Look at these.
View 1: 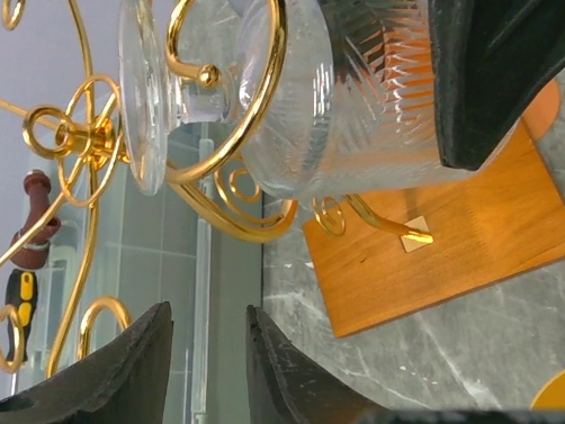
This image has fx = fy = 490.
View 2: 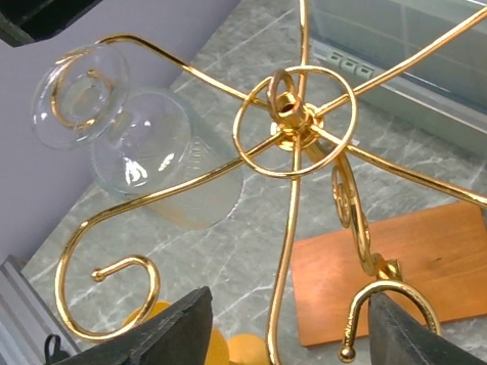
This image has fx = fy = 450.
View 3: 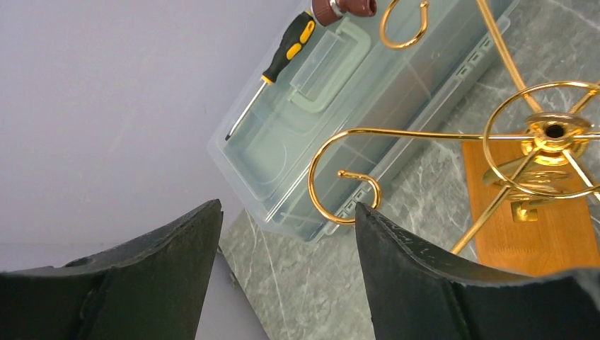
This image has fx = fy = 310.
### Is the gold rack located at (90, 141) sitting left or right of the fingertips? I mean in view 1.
left

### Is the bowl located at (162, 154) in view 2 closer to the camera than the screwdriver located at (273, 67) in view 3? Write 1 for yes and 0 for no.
1

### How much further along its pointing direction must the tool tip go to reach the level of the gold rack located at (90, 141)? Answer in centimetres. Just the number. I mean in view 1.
9.1

